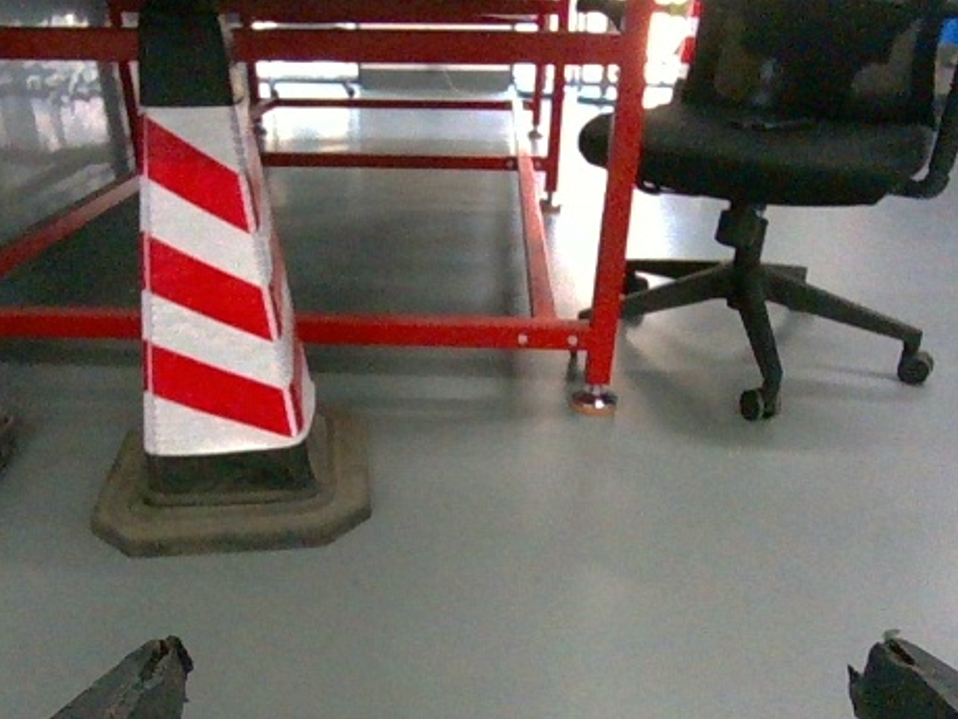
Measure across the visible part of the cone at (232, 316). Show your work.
Physical span ≈ 58.0 cm
Edges: (232, 63), (232, 549)
Span in pixels = 549 − 63 = 486 px
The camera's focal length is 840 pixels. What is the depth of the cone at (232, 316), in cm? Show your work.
Depth = focal length × physical span ÷ span in pixels = 840 × 58.0 ÷ 486 = 100.2 cm
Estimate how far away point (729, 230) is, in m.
1.455
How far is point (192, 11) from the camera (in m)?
0.898
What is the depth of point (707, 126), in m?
1.348
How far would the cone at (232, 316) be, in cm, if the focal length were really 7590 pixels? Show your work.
Depth = focal length × physical span ÷ span in pixels = 7590 × 58.0 ÷ 486 = 905.8 cm
